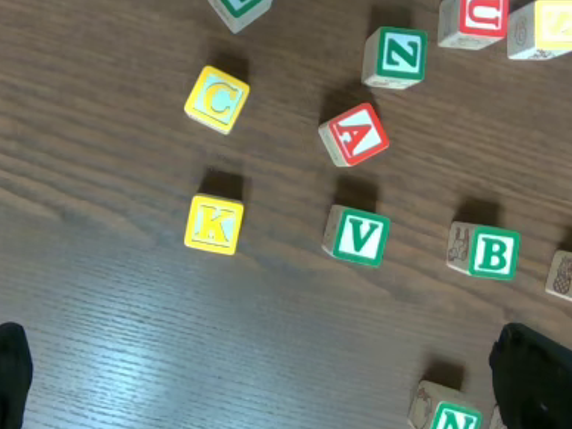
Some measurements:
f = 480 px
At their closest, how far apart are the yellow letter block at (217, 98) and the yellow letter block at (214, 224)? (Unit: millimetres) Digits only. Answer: 37
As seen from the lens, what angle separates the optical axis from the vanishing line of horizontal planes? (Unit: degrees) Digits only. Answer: 81
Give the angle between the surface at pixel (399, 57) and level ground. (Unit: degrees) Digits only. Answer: 1
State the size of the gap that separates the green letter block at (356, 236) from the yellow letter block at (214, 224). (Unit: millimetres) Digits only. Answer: 54
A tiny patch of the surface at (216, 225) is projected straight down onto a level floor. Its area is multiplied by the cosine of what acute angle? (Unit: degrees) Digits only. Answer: 1
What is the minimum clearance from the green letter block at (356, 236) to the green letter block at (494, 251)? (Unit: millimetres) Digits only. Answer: 53
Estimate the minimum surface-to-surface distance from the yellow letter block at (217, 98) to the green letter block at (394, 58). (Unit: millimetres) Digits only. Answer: 73
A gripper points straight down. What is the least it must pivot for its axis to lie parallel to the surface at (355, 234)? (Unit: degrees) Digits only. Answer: 89
